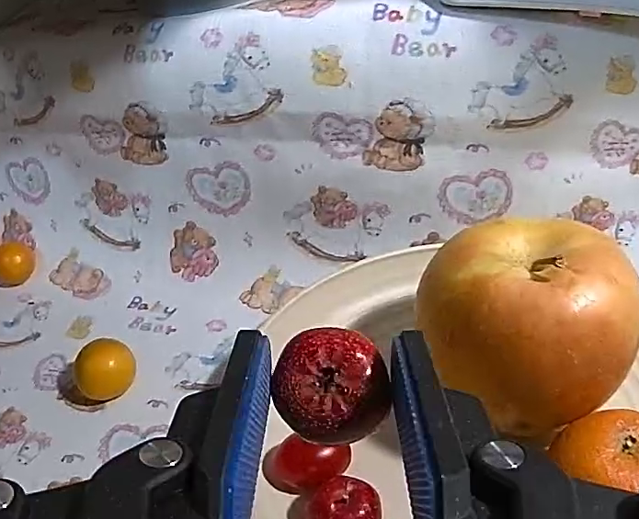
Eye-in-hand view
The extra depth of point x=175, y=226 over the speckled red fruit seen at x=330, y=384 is 197 mm.
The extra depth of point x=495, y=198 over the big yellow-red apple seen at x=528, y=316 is 101 mm.
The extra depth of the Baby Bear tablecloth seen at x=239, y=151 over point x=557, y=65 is 61 mm.
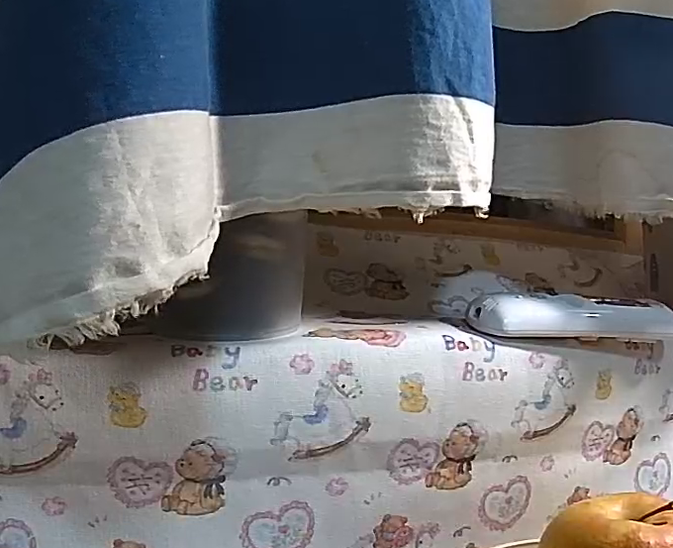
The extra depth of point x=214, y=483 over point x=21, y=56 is 114 mm.
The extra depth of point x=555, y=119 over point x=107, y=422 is 126 mm.
